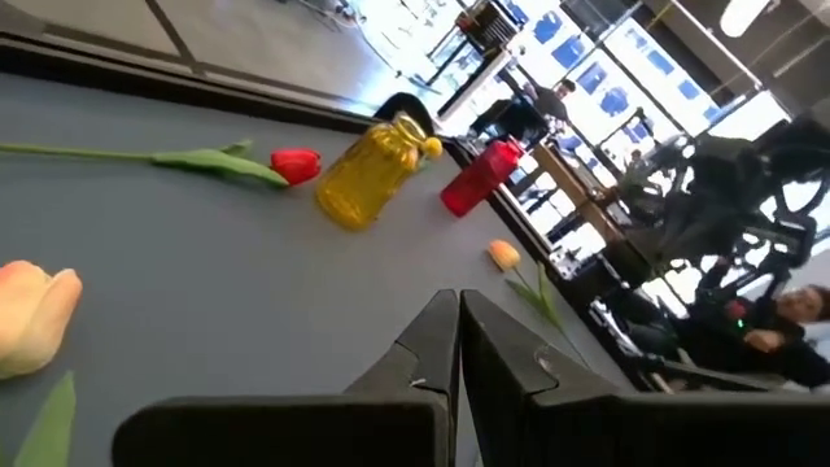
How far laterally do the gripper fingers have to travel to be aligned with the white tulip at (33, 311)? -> 6.3 inches to the left.
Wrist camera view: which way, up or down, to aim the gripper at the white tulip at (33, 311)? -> Down.
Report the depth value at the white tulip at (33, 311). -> 6.3 inches.
